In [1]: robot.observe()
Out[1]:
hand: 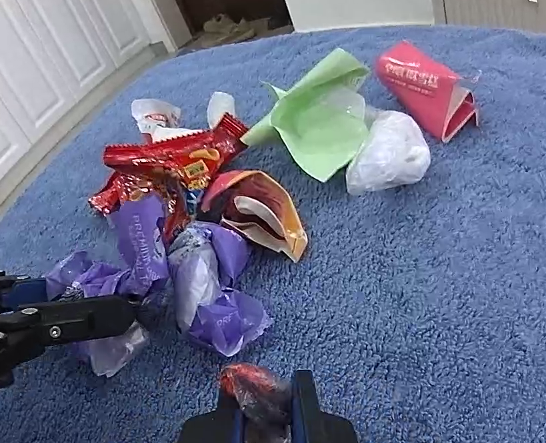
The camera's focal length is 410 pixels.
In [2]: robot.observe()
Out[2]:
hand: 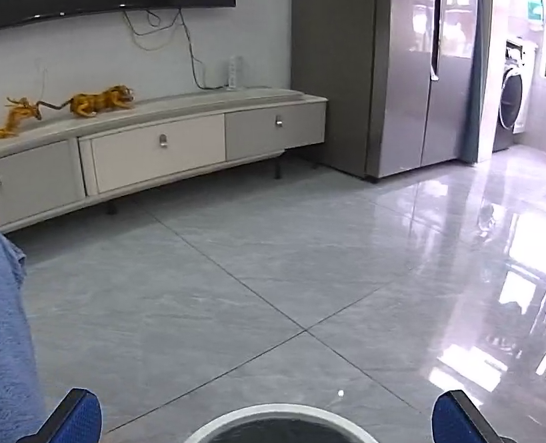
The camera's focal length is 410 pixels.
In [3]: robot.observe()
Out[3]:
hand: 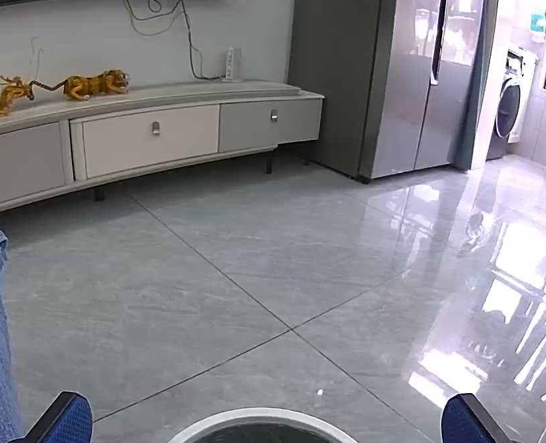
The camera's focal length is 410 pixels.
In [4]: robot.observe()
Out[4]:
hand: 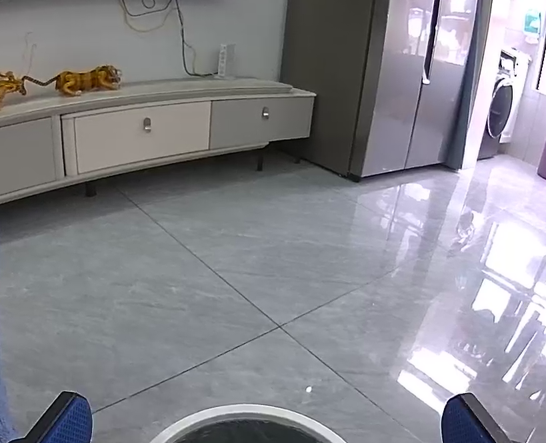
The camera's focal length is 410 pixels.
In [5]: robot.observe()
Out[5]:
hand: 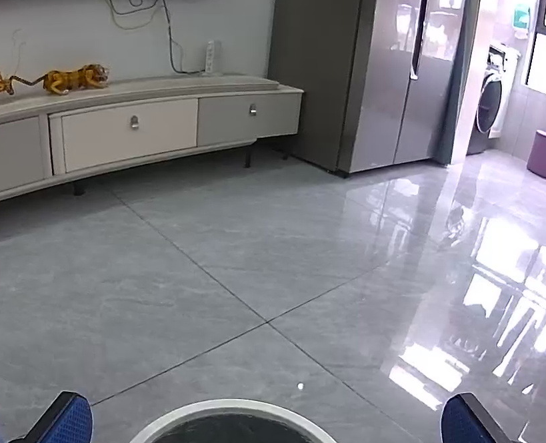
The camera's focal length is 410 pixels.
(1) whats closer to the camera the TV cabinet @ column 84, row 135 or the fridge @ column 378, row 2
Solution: the TV cabinet
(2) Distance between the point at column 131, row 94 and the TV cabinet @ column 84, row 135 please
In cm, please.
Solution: 22.7 cm
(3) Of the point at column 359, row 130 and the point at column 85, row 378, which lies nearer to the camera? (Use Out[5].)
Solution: the point at column 85, row 378
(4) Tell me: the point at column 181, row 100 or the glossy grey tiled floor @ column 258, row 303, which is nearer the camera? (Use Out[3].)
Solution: the glossy grey tiled floor @ column 258, row 303
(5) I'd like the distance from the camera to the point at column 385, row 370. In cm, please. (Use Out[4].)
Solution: 85.5 cm
